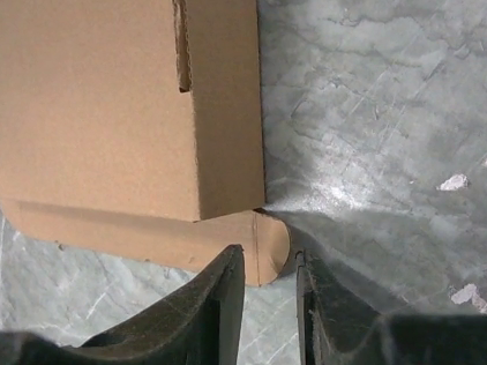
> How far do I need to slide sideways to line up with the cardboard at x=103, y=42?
That's 62 mm to the left.
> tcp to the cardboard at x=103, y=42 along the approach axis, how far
61 mm.
